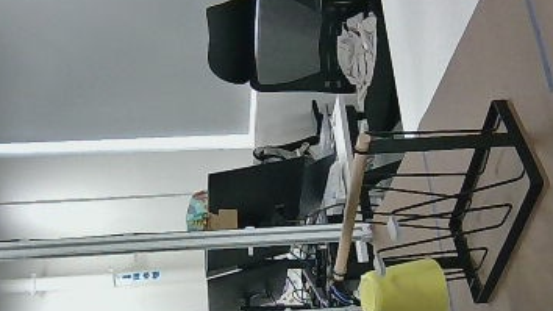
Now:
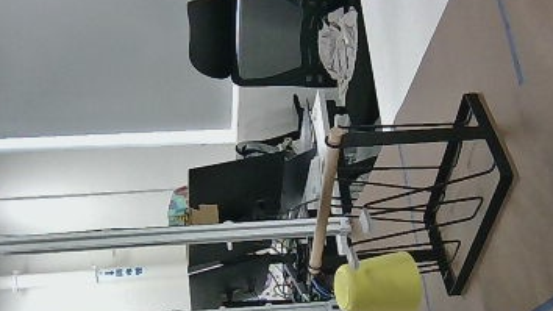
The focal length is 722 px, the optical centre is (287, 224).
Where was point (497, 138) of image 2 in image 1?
[527, 145]
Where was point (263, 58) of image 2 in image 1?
[281, 64]
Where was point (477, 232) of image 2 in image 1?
[505, 239]
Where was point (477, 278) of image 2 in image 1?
[504, 287]
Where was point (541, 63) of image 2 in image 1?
out of view
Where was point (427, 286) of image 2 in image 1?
[452, 294]
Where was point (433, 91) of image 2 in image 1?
[459, 97]
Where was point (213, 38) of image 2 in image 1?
[231, 44]
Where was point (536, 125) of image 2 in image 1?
out of view
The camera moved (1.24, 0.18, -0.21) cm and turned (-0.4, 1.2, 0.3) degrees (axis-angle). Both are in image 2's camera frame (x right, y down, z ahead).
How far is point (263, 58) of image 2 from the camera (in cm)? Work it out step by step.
Same point in image 1: (281, 64)
Lens distortion: small
With the camera's turn undone = (281, 64) rotated by (0.4, -1.2, -0.3) degrees = (265, 59)
Parallax in x = 265 − 263 = 2 px, too small to triangulate
Estimated depth ≈ 338.5 cm
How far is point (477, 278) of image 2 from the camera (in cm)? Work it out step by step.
Same point in image 1: (504, 287)
Lens distortion: small
With the camera's turn undone = (504, 287) rotated by (0.4, -1.2, -0.3) degrees = (488, 280)
Parallax in x = 488 − 477 = 11 px
Pixels from centre = 488 − 287 = 201 px
Depth = (focal length × move right − pixels from centre × move ahead) / parallax = (722 × 1.24 − 201 × (-0.21)) / 11 = (895.28 − (-42.21)) / 11 = 937.49 / 11 = 85.2 cm
